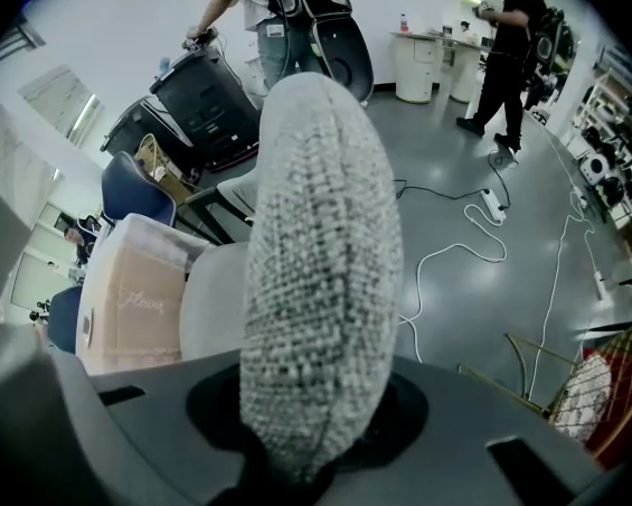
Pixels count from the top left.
depth to the spot at pixel [235, 162]: 1419 millimeters
lens-to-spot at pixel [439, 319] distance: 635 millimeters
the spot at pixel [414, 255] z distance from camera: 777 millimeters
depth margin the spot at pixel [205, 168] over the spot at pixel [394, 138]: 443 millimeters
camera-to-spot at pixel [233, 115] distance: 1092 millimeters
camera depth of the spot at pixel [166, 223]: 678 millimeters
